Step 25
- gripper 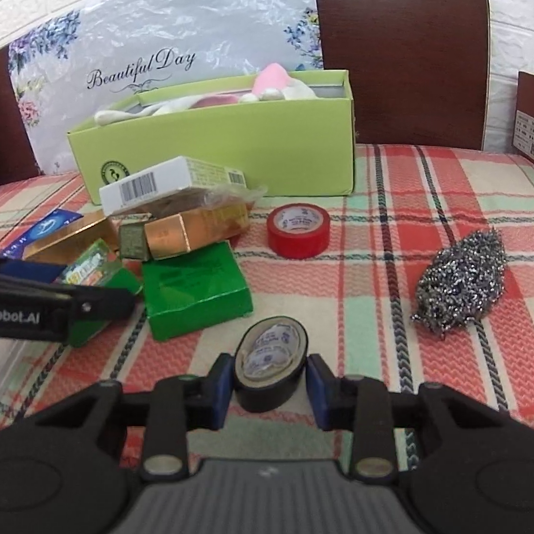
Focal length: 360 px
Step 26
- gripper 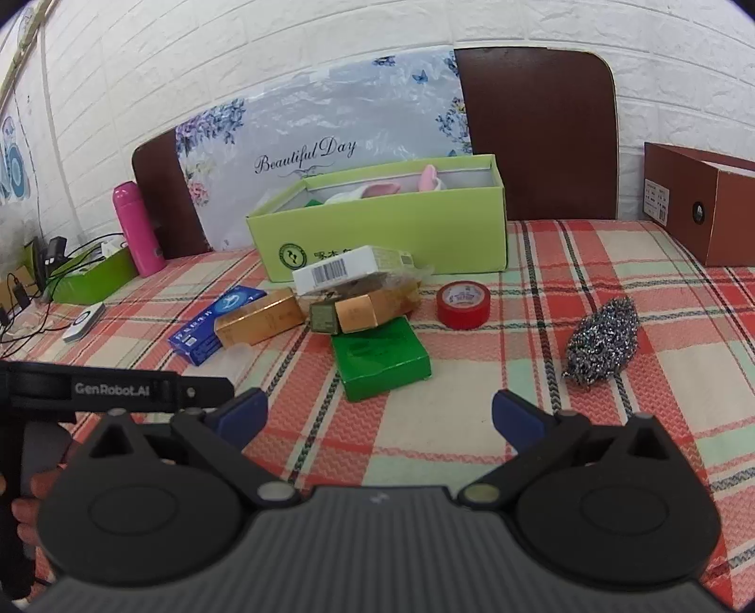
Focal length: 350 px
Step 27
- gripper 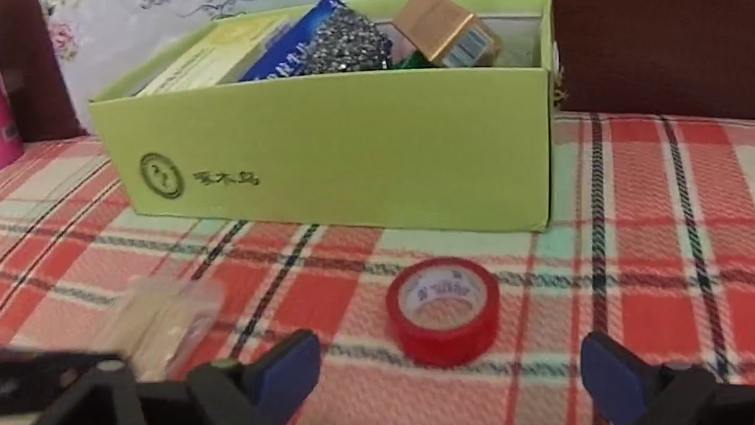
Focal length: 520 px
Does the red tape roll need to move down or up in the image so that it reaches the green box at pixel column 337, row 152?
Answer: Up
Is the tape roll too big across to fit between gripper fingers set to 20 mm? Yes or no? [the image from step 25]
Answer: Yes
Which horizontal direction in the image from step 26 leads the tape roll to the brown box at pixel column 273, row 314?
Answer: Left
